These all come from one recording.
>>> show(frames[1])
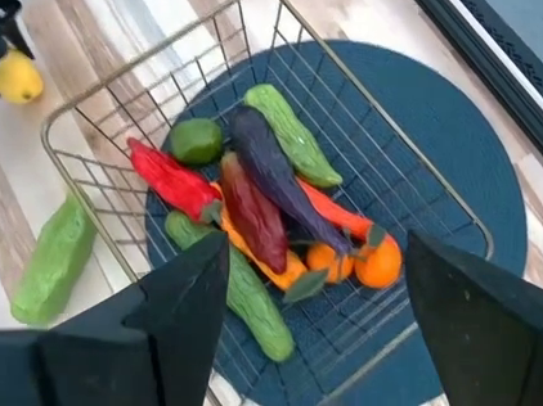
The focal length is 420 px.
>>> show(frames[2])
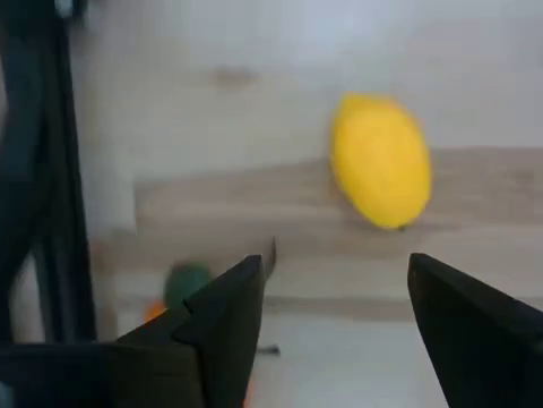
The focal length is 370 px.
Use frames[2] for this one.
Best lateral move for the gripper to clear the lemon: left.
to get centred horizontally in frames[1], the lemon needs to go right.
